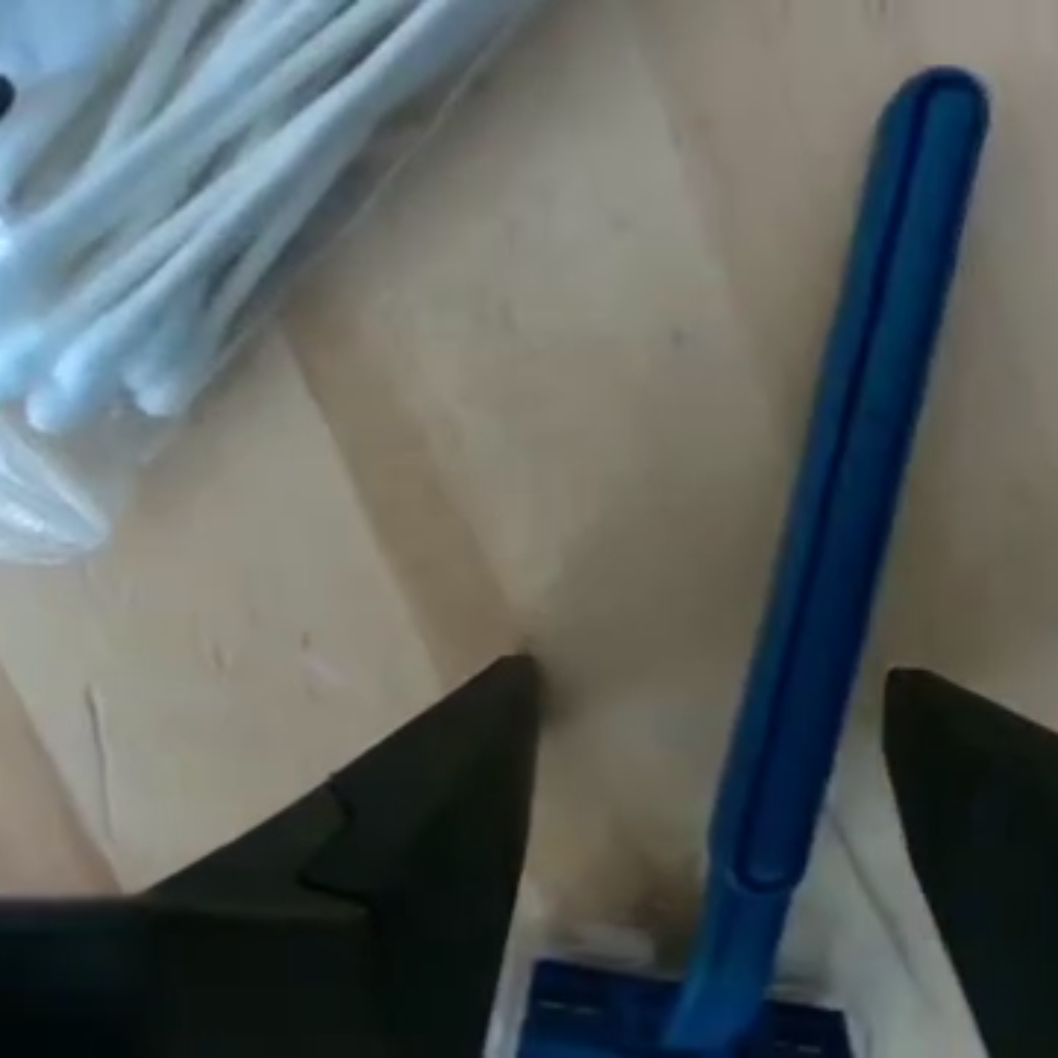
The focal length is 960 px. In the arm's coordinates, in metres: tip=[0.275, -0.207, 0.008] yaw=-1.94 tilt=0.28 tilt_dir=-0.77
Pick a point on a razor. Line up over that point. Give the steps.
Razor: pixel (836, 504)
Where the gripper would land: (713, 703)
Offset right in the image ≈ 0.010 m
Offset up in the image ≈ 0.023 m
Image right, in the arm's axes = (cos(yaw), sin(yaw)) = (cos(-1.94), sin(-1.94)) = (-0.361, -0.933)
Image up, in the arm's axes = (-sin(yaw), cos(yaw)) = (0.933, -0.361)
Move = offset right · image right + offset up · image up = 0.010 · (-0.361, -0.933) + 0.023 · (0.933, -0.361) = (0.018, -0.018) m
Goal = tip + move = (0.275, -0.207) + (0.018, -0.018) = (0.293, -0.225) m
Distance to move = √(0.018² + (-0.018)²) = 0.025 m
Already lined up (within 0.02 m)? 0.025 ≥ 0.02, so no
